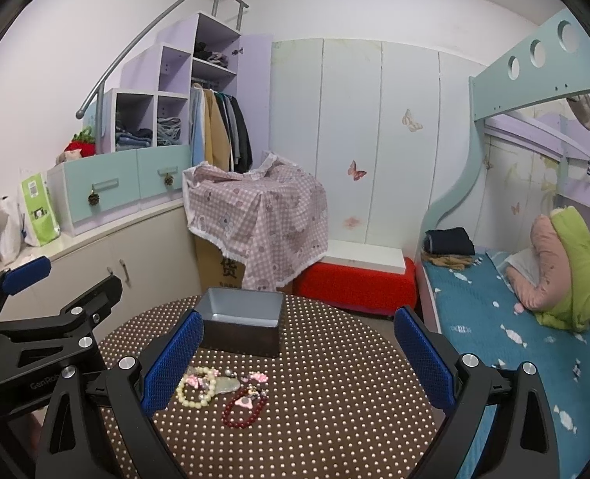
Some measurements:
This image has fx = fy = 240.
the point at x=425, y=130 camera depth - 127 centimetres.
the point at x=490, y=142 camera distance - 111 centimetres.
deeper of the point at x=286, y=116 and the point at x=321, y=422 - The point at x=286, y=116.
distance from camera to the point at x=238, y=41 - 133 centimetres.
